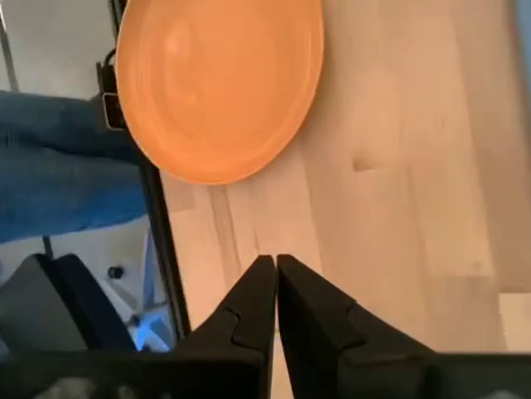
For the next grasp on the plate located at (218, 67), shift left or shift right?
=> left
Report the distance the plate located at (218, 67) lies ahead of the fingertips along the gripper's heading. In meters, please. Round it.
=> 0.32 metres
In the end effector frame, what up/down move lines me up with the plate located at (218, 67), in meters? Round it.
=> up: 0.06 metres
